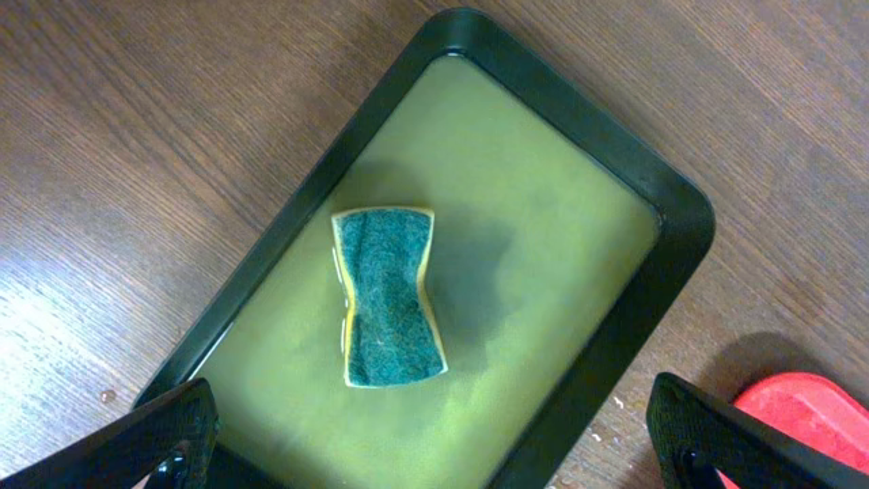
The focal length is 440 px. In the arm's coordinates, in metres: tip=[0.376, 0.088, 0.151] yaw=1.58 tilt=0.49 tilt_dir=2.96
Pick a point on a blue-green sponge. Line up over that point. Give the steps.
Blue-green sponge: at (394, 348)
Going straight down, the gripper lands at: (406, 318)
Error right in the picture ≈ -0.005 m
Error up in the picture ≈ -0.015 m
Picture right, in the arm's axes = (cos(yaw), sin(yaw)) = (cos(1.58), sin(1.58)) = (-0.009, 1.000)
Picture up, in the arm's axes = (-sin(yaw), cos(yaw)) = (-1.000, -0.009)
Move = error right × picture right + error up × picture up = -0.005 × (-0.009, 1.000) + (-0.015) × (-1.000, -0.009) = (0.015, -0.005) m
New position = tip + move = (0.376, 0.088) + (0.015, -0.005) = (0.391, 0.083) m
Distance to move = √(0.015² + (-0.005)²) = 0.016 m
Lined up before the move (within 0.02 m)? 0.016 < 0.02, so yes
